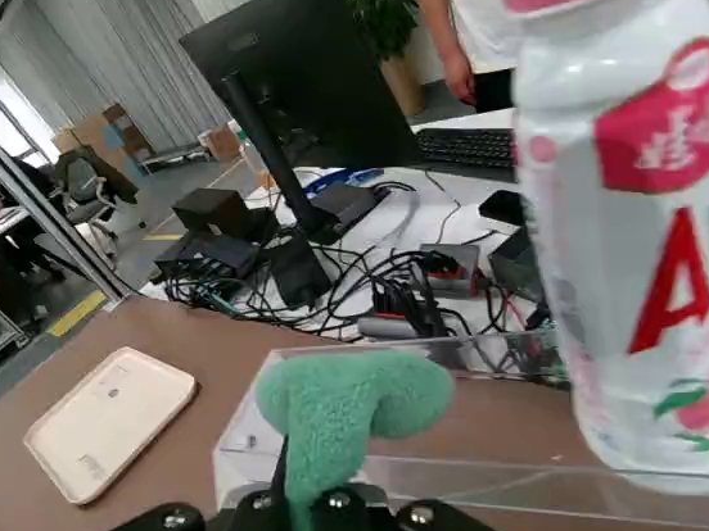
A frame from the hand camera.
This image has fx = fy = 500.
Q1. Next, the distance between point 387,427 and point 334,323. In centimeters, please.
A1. 56.4 centimeters

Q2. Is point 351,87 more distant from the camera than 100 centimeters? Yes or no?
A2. no

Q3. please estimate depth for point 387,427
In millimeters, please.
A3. 146 millimeters

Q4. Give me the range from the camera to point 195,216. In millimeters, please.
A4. 1076 millimeters

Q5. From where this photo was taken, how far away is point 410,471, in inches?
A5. 9.0 inches

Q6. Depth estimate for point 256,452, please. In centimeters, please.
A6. 28.7 centimeters

